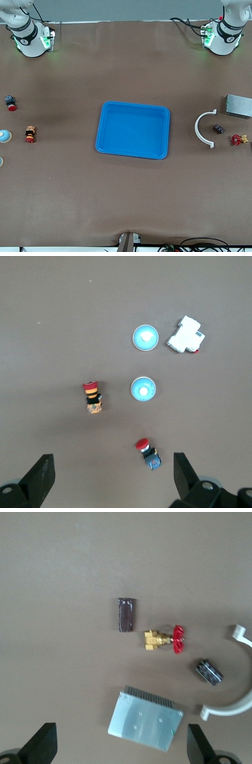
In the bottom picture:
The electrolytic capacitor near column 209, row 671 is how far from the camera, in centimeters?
41.9 centimeters
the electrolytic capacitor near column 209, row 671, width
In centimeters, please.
2.8 centimeters
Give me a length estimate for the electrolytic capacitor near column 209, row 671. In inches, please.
2.1 inches
